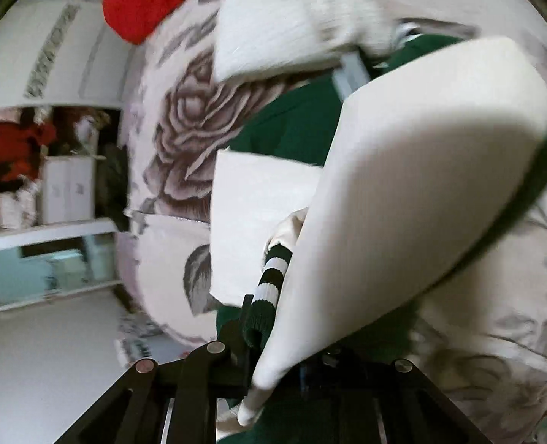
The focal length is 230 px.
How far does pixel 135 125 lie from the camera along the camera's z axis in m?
0.50

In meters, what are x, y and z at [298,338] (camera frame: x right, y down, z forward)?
(0.008, 0.036, 0.065)

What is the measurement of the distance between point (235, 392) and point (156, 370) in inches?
1.08

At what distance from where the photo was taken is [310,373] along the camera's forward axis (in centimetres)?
6.5

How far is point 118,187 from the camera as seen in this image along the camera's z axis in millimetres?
506

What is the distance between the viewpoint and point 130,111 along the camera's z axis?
521 millimetres

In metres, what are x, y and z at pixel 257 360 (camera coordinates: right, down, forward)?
(-0.006, 0.051, 0.076)

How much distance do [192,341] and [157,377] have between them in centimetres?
45.6

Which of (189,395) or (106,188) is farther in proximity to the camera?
(106,188)

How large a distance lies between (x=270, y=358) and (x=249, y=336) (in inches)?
0.57

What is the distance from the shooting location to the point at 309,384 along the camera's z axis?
0.06 m

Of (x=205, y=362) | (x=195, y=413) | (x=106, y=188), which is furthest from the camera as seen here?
(x=106, y=188)

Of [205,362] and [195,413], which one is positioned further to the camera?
[205,362]

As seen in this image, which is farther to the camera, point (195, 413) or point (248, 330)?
point (248, 330)

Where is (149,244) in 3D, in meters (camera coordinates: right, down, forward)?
(-0.290, 0.048, 0.491)

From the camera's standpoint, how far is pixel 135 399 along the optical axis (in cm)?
4.2

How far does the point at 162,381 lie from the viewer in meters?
0.06

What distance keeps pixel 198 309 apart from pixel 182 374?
1.255ft

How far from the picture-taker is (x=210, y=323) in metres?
0.39

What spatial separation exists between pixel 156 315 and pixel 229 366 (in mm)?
583

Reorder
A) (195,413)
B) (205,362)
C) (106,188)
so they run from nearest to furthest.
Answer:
(195,413), (205,362), (106,188)

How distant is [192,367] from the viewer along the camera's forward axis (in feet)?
0.20
